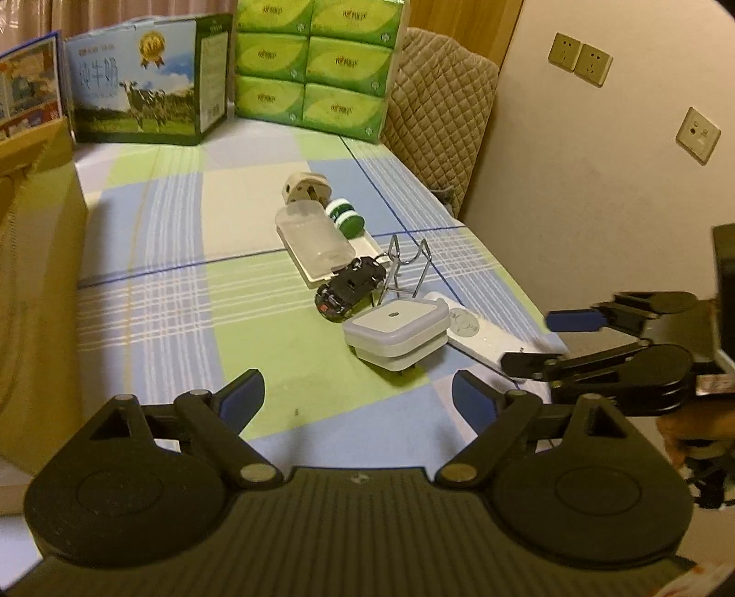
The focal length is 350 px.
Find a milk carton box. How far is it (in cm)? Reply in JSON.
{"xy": [147, 78], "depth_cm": 35.3}
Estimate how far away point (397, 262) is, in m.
0.338
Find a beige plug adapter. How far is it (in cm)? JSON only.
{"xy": [306, 188], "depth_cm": 34.8}
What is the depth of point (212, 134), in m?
0.477
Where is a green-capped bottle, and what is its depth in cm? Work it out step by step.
Location: (347, 216)
Opposite edges: (331, 201), (360, 235)
Size in the image = √((360 − 331)² + (235 − 201)²) = 45 px
Physical size ≈ 4.7 cm
Distance from the camera = focal length × physical size ÷ size in the image = 350 × 4.7 ÷ 45 = 36.6 cm
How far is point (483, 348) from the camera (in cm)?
27.4
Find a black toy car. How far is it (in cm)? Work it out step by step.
Location: (352, 287)
Opposite edges: (318, 309), (384, 267)
Size in the image = √((384 − 318)² + (309 − 267)²) = 78 px
Physical size ≈ 6.9 cm
Distance from the camera = focal length × physical size ÷ size in the image = 350 × 6.9 ÷ 78 = 31.0 cm
